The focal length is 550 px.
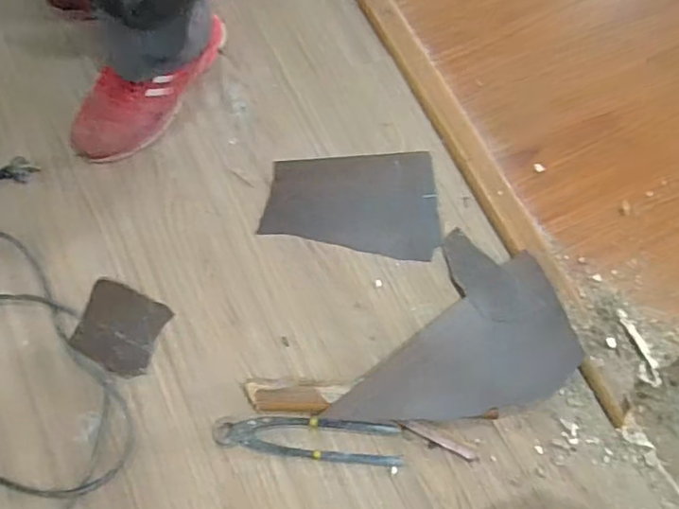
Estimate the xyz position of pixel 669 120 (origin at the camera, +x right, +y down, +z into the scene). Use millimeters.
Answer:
(497, -202, 830)

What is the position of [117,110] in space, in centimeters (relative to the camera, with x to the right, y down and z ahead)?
(-31.3, -20.4, 77.7)

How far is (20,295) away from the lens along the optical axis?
723 mm

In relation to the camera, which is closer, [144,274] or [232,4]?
[144,274]

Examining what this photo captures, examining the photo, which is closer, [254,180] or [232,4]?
[254,180]

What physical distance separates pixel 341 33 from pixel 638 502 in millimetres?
764

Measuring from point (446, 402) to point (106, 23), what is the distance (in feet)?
2.110

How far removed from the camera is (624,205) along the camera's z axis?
0.775 metres

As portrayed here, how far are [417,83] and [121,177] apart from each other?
0.457 m

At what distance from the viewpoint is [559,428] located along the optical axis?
68.1 centimetres

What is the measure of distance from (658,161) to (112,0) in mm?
777

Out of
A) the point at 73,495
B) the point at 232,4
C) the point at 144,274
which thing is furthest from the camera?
the point at 232,4

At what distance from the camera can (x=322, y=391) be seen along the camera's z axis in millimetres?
676

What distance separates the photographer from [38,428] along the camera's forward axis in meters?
0.673

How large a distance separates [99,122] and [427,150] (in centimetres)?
47.1

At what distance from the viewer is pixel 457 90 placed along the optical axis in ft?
2.751

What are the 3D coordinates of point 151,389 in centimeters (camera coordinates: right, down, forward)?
(-23.5, 16.9, 68.8)

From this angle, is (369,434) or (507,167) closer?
(369,434)

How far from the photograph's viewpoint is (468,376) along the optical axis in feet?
2.295

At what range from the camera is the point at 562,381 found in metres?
0.694

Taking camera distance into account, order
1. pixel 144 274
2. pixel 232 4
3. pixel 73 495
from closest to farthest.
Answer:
pixel 73 495, pixel 144 274, pixel 232 4

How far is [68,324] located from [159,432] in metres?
0.187

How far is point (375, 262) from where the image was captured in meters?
0.747
